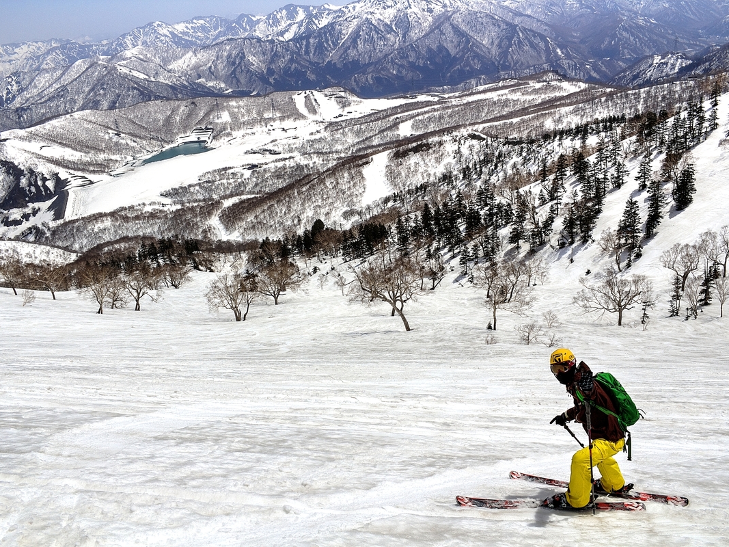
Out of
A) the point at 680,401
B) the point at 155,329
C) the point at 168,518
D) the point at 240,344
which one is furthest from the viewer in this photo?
the point at 155,329

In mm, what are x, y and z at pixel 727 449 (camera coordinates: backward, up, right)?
(-9004, -4030, 8308)

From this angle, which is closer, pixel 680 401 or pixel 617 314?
pixel 680 401

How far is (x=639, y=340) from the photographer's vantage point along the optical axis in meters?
28.1

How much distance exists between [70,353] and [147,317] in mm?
25888

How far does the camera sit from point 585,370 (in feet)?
19.2

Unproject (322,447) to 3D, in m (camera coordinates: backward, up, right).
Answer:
(-9.29, -3.99, -0.94)

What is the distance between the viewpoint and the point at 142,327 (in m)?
36.9

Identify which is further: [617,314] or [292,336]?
[617,314]

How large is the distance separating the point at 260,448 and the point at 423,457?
360cm

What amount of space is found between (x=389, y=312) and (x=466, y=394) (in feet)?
116

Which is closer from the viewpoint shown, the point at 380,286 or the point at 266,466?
the point at 266,466

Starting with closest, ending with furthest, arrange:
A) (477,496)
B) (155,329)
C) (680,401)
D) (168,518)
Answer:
(168,518), (477,496), (680,401), (155,329)

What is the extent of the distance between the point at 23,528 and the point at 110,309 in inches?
2167

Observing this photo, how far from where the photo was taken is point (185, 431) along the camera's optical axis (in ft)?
33.6

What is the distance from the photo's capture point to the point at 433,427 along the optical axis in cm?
1134

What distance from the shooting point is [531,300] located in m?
56.1

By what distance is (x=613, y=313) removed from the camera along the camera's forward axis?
152ft

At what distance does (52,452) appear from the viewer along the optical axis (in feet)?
26.4

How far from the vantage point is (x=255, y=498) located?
6642 millimetres

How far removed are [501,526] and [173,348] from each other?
25.8 metres

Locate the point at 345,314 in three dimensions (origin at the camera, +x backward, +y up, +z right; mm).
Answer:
(-48428, -4991, -2232)

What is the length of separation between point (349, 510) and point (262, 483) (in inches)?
68.6
